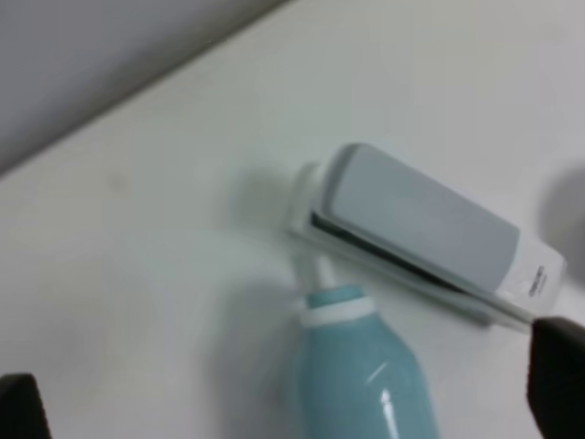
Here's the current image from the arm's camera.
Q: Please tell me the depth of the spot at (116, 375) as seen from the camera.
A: Around 29.8 centimeters.
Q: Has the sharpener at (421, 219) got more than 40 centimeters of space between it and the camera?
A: No.
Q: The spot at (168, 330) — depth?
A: The spot at (168, 330) sits about 30.1 centimeters away.
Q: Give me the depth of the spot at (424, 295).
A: The depth is 30.7 centimeters.
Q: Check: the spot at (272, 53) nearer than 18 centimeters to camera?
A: No.
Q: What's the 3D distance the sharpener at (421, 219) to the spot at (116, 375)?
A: Roughly 17.0 centimeters in a straight line.
